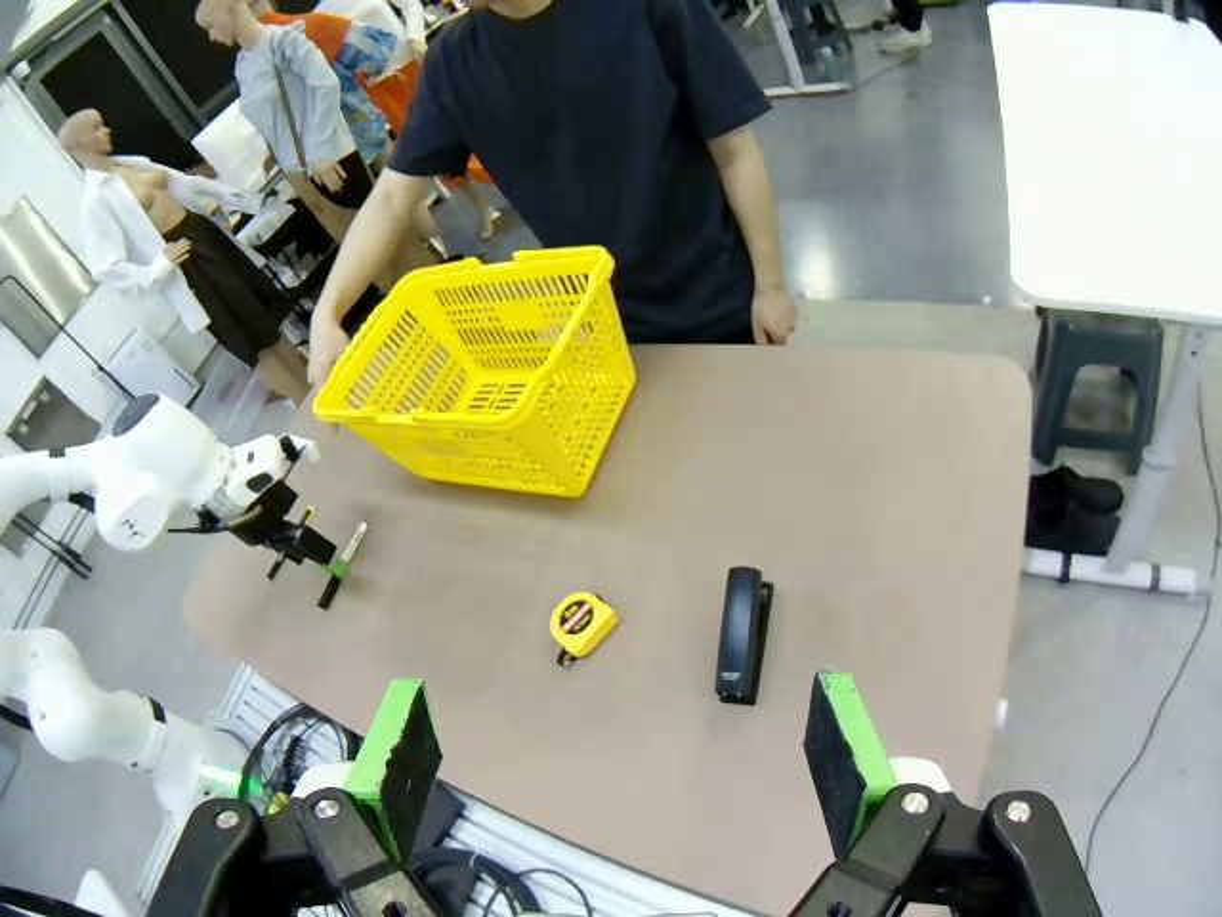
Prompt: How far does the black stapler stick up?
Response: About 53 mm.

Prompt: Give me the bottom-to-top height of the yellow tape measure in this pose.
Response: About 25 mm.

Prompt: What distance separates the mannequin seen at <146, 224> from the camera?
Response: About 1830 mm.

